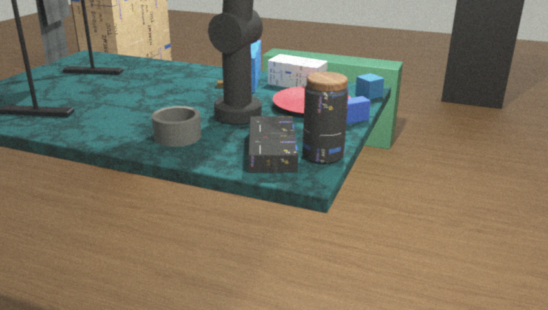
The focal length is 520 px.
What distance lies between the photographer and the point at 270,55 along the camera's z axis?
9.382ft

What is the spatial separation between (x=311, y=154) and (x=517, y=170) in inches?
80.03

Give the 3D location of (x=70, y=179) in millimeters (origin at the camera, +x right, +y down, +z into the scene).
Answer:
(-981, 117, 2515)

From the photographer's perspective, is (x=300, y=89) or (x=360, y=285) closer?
(x=300, y=89)

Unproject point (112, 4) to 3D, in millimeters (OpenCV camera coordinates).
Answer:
(-681, -637, 2209)

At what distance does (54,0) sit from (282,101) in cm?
57.4

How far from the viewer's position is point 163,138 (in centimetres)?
101.4

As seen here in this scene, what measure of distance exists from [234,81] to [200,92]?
0.769 ft

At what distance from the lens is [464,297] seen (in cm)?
178.3

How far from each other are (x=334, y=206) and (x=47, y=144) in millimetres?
1485

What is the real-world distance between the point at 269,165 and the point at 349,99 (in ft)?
1.015

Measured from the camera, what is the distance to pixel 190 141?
1025 millimetres

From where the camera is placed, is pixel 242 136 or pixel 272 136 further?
pixel 242 136

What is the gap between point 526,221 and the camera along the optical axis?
2.209m

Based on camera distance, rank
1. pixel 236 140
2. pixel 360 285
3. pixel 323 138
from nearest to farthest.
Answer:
1. pixel 323 138
2. pixel 236 140
3. pixel 360 285

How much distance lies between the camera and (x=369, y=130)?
3.728ft

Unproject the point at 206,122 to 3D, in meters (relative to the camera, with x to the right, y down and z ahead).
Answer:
(-0.146, -0.070, 1.129)

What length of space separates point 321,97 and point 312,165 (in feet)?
0.425

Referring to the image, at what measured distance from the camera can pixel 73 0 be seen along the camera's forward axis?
2264 millimetres

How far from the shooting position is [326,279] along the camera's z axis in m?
1.860

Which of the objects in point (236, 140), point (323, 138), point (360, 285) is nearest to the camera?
point (323, 138)

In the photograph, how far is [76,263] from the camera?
1.934 meters
